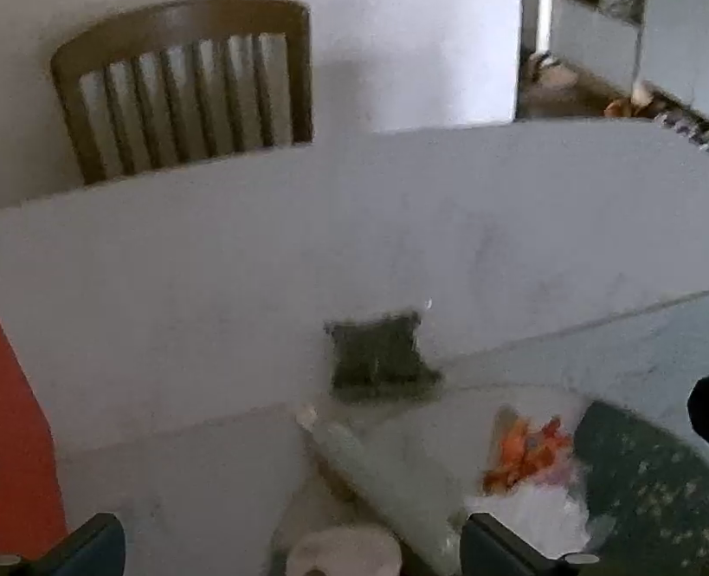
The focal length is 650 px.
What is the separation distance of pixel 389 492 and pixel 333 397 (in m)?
0.084

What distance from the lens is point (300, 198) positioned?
0.501 meters

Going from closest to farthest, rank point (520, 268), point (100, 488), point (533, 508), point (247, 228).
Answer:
point (533, 508)
point (100, 488)
point (520, 268)
point (247, 228)

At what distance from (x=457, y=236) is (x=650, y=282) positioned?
14.1 centimetres

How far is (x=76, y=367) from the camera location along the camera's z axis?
0.356 metres

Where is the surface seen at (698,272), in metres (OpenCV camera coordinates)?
(0.252, -0.018, 0.429)

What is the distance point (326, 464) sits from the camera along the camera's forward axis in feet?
0.965

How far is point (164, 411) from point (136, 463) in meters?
0.036

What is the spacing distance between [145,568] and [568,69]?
10.046ft

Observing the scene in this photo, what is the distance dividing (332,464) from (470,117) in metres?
1.252

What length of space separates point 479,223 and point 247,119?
0.784 m

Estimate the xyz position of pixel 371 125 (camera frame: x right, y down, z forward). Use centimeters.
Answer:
(4.0, -34.3, 133.8)

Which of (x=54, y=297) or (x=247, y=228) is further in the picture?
(x=247, y=228)

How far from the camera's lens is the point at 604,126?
627 mm

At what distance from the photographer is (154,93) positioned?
1.067 metres

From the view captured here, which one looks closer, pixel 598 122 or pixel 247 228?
pixel 247 228

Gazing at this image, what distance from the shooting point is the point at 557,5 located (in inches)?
109.11

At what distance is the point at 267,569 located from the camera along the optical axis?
256 millimetres

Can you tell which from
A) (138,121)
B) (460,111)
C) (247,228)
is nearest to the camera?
(247,228)

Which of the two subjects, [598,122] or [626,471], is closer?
[626,471]

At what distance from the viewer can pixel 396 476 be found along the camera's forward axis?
0.287 metres

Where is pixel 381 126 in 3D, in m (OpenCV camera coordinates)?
(0.060, -0.343, 1.347)

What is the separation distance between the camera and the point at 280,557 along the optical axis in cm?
26.1
